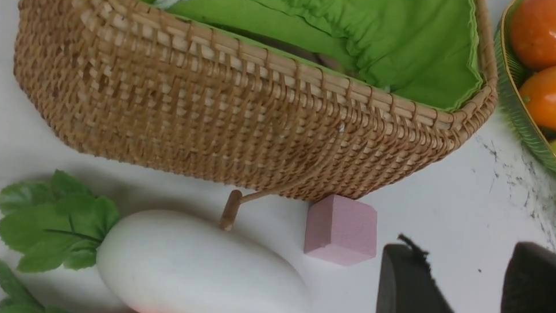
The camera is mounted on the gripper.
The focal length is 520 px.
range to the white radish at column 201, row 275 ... 10.6 inches
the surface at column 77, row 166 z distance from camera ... 12.2 inches
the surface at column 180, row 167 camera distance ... 12.9 inches
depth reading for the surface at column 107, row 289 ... 11.4 inches
